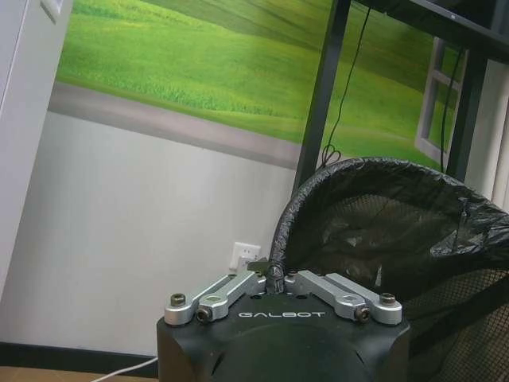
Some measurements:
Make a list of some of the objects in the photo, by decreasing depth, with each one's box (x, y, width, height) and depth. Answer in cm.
black metal frame: [293, 0, 194, 192]; 100.5 cm
white wall socket: [229, 242, 32, 30]; 95.6 cm

